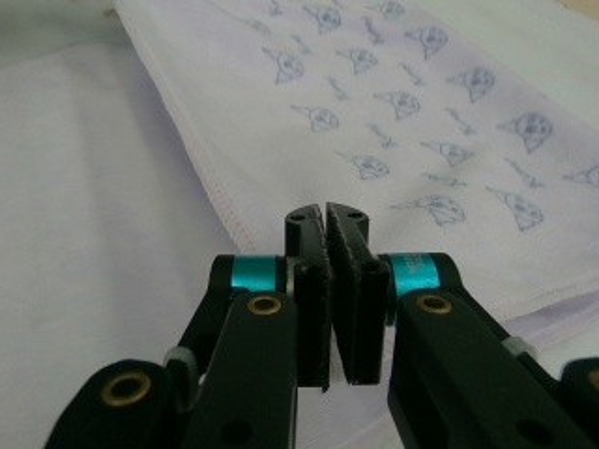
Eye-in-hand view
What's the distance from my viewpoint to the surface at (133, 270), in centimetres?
~20.7 cm
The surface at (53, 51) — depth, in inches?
~12.9 in
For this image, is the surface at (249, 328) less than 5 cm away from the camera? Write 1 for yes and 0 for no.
0
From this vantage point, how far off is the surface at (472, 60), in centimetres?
~28.7 cm
